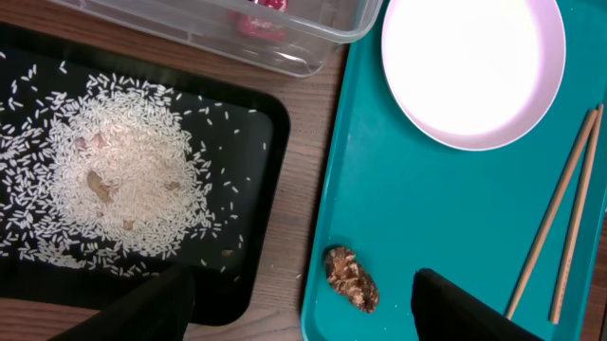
From this vantage point, how far off is the spot at [202, 270]? Roughly is fine. Don't use digits.
eleven inches

Guess how far the spot at [306, 185] is from the lens. Roughly is fine. Don't use digits.
eleven inches

please estimate depth for the spot at [237, 193]
Roughly is fine. Don't use digits.
eleven inches

Would you say the spot at [320, 320] sits under 7.6 inches away from the camera?
no

